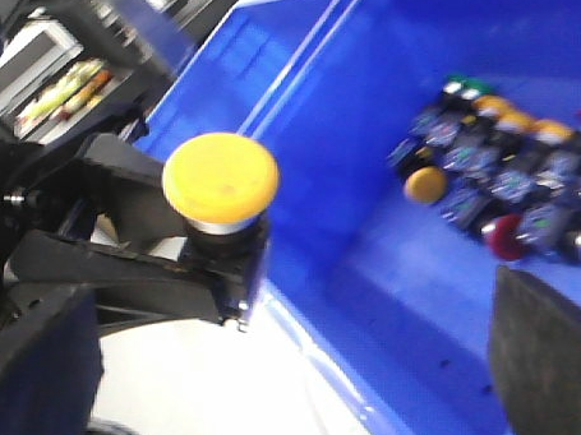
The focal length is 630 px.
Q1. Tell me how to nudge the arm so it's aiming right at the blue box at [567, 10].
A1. Right: 8.4 in, up: 0.1 in.

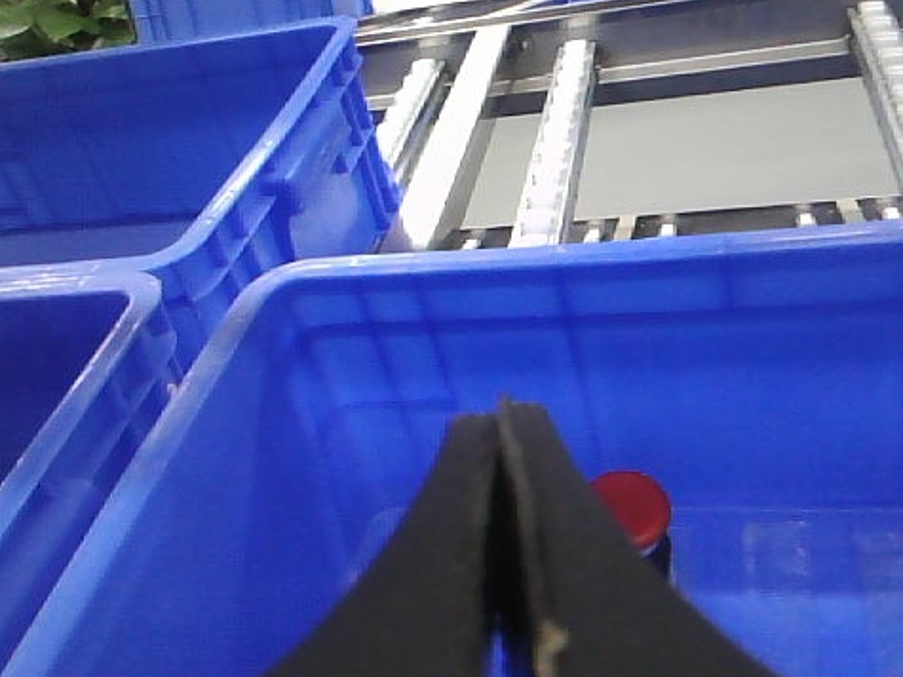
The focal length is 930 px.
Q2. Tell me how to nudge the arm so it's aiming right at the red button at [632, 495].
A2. Right: 2.3 in, down: 6.8 in.

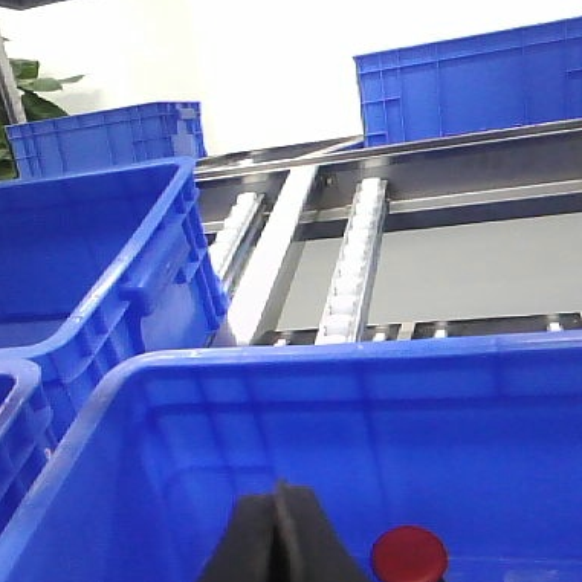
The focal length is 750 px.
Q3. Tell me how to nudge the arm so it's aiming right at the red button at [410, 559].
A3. Right: 2.8 in, down: 6.6 in.

